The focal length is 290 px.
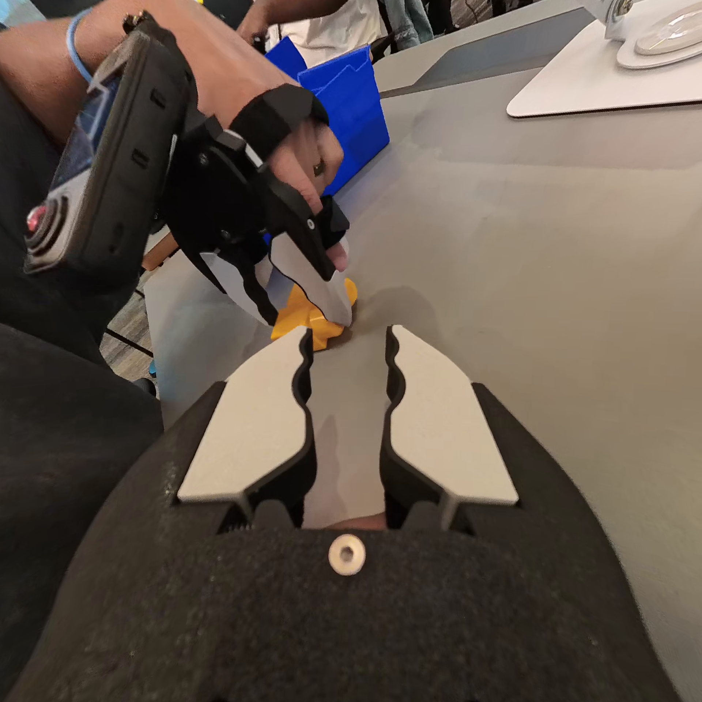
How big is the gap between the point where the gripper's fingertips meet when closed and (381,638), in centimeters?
11.4

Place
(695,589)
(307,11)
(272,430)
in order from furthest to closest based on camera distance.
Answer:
(307,11) → (695,589) → (272,430)

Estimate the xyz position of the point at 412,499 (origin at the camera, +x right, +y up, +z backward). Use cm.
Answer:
(1.5, -3.6, -7.1)

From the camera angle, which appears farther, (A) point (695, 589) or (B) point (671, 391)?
(B) point (671, 391)

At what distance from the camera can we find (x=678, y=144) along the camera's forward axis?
0.197 meters

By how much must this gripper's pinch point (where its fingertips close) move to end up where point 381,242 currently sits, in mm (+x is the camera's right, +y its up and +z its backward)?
(32, 102, -159)

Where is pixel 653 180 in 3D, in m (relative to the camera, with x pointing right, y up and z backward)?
(0.198, 0.111, -0.192)

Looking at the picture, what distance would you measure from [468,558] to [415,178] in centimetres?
37.3

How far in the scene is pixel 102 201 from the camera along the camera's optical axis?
0.109 meters

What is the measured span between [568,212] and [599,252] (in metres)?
0.046

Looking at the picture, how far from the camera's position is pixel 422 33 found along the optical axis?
1056 mm

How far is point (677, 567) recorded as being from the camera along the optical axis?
107 mm

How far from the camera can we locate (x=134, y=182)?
0.117 m

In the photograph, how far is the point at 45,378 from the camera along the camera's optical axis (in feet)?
0.757

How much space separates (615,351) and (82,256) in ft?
0.782

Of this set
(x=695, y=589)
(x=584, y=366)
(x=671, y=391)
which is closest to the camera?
(x=695, y=589)

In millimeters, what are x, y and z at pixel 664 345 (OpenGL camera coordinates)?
(152, 3, -143)

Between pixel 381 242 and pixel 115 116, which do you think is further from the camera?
pixel 381 242

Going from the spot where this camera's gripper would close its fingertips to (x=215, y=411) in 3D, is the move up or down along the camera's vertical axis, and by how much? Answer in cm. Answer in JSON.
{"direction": "down", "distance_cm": 2.6}

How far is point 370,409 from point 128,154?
179 millimetres

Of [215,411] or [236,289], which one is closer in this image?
[215,411]

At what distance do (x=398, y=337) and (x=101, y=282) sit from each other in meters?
0.115

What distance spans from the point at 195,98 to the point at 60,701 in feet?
0.670

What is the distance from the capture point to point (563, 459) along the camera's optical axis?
0.455 feet

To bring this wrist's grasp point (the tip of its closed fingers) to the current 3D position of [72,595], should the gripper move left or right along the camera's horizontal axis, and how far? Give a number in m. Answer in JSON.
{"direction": "left", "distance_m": 0.044}

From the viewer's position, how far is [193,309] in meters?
0.444

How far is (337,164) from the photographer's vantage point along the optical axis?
0.756ft
